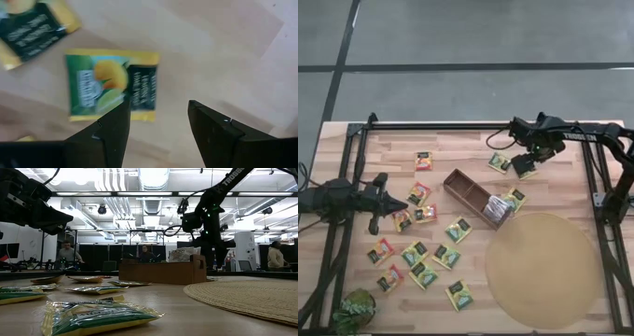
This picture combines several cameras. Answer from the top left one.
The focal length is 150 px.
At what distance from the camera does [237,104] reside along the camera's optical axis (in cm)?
15.7

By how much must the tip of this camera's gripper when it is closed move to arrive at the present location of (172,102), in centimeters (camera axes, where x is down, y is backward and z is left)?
(0.0, -3.7, -1.3)

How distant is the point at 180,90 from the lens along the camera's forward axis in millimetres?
144

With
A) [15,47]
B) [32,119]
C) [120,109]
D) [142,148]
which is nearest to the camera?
[120,109]

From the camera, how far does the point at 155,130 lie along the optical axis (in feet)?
0.502

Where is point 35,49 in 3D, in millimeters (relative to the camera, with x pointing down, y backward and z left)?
(-26, -115, 87)

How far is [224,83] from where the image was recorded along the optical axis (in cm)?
14.8

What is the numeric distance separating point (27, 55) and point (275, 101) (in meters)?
0.240

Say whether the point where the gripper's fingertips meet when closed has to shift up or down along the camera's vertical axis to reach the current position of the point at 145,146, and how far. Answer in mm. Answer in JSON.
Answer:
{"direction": "down", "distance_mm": 47}

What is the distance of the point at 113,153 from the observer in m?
0.068

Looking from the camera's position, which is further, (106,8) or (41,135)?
(41,135)

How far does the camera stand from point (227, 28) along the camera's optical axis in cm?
13.3

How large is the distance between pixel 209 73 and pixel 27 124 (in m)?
0.172

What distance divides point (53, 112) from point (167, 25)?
4.90 inches

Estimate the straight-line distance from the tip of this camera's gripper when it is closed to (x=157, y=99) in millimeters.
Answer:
34

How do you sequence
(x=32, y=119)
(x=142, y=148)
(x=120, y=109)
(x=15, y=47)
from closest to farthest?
(x=120, y=109)
(x=15, y=47)
(x=32, y=119)
(x=142, y=148)

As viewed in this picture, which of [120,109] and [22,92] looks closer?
[120,109]

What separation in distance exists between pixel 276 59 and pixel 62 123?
0.705 ft

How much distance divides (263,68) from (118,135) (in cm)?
15.5

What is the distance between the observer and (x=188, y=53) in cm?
13.4

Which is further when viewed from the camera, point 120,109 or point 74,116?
point 74,116

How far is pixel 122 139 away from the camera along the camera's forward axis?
0.085 metres

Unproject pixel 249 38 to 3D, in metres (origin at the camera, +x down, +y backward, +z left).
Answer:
(-0.041, -0.138, -0.093)

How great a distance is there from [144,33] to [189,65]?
1.93 inches

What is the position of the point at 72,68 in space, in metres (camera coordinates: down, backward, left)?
(-0.012, -0.122, 0.061)

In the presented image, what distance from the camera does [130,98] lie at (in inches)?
5.35

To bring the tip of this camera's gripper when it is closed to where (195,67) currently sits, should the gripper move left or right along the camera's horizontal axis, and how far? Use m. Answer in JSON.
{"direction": "right", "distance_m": 0.033}
